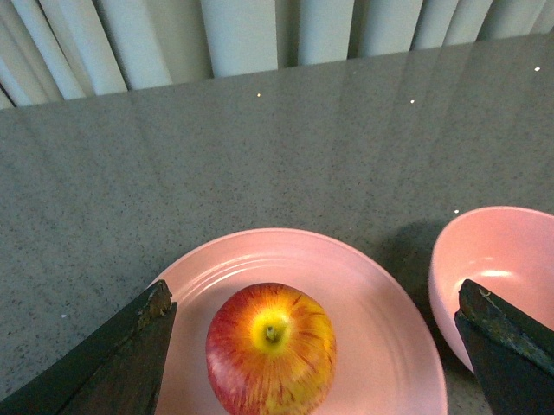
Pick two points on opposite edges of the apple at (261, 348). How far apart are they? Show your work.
Real size ≈ 6.5 cm
Edge pixels: (206, 348), (335, 348)
Apparent size = 335 - 206 = 129 px
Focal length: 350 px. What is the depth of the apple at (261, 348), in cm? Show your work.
Distance from the camera = focal length * real size / apparent size = 350 * 6.5 / 129 = 17.6 cm
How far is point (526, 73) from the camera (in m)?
0.509
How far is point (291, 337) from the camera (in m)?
0.171
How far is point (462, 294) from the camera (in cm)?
9.6
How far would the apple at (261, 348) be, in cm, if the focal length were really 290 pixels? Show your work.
Distance from the camera = focal length * real size / apparent size = 290 * 6.5 / 129 = 14.6 cm
